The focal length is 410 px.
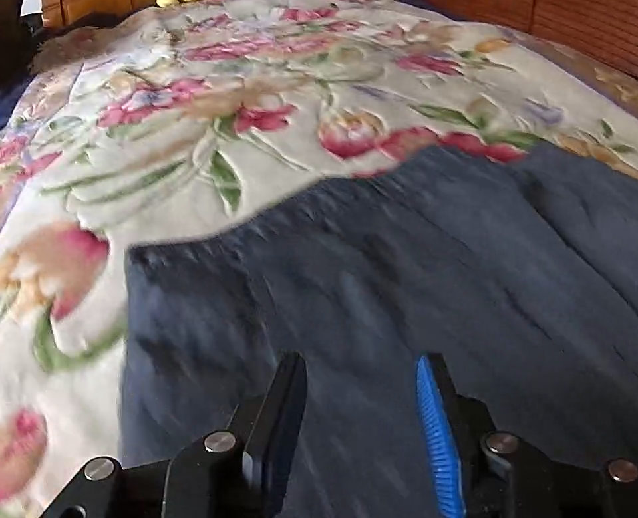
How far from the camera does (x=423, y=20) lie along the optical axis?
88.0cm

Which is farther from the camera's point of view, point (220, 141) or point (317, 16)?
point (317, 16)

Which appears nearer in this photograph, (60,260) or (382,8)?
(60,260)

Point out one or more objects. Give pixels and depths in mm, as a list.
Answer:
- floral blanket (173,138): 498 mm
- large dark navy garment (405,271): 264 mm

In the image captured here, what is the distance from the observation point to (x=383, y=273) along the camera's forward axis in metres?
0.265

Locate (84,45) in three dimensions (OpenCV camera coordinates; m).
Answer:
(-0.780, -0.685, 1.043)

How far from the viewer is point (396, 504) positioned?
16.4 cm

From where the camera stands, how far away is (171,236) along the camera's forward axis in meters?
0.350

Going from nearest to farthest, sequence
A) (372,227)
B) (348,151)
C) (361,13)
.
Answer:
(372,227) → (348,151) → (361,13)

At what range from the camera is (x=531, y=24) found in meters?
0.916

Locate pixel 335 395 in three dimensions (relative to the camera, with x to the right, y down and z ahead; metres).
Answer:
(0.008, 0.072, 0.211)

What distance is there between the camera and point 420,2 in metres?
1.207

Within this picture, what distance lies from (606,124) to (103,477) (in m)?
0.717

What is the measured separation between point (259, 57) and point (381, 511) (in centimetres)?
81.5

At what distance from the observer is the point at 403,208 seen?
1.058 ft

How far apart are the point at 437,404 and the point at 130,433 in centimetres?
15.7

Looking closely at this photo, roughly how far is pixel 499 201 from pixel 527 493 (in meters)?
0.272

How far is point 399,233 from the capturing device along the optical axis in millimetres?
299
